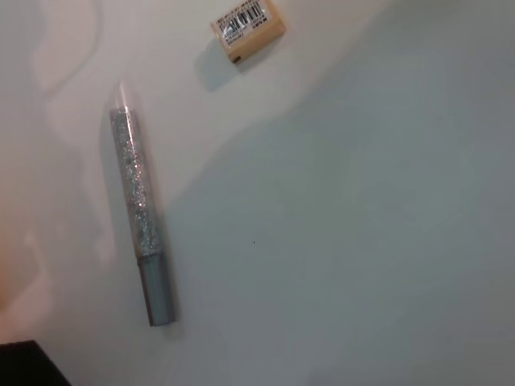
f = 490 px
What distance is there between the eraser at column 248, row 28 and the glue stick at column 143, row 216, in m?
roughly 0.105 m

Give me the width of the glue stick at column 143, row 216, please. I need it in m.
roughly 0.014 m

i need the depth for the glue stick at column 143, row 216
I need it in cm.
roughly 24.0 cm

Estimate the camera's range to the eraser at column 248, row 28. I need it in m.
roughly 0.240 m

